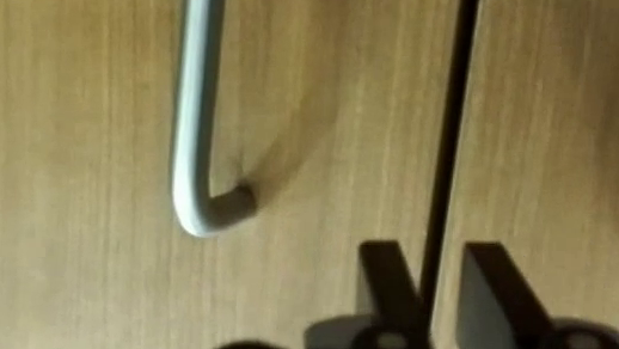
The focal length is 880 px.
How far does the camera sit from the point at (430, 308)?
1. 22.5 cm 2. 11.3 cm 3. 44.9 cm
1

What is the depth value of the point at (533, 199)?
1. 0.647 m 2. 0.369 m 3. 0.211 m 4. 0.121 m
3

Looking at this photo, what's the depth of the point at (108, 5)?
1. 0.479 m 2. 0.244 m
2

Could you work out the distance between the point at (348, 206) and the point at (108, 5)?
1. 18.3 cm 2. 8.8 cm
2

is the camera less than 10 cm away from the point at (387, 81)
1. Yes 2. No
2

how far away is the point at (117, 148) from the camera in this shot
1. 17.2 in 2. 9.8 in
2

